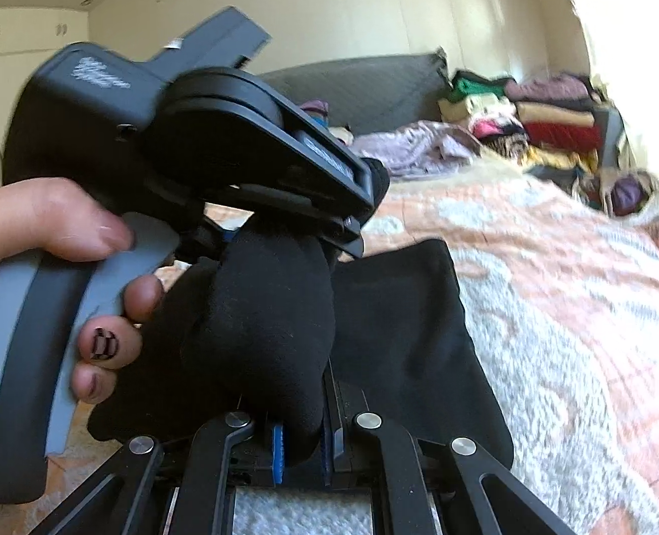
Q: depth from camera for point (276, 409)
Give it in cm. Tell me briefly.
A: In this image, the depth of point (276, 409) is roughly 7.9 cm.
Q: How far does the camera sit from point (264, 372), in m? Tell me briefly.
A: Seen from the camera, point (264, 372) lies at a depth of 0.078 m.
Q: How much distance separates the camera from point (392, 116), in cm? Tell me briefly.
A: Seen from the camera, point (392, 116) lies at a depth of 177.6 cm.
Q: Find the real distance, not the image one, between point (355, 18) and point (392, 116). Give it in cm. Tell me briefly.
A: The segment joining point (355, 18) and point (392, 116) has a length of 86.0 cm.
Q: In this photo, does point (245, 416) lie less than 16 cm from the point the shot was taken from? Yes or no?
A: Yes.
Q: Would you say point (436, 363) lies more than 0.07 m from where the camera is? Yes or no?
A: Yes.
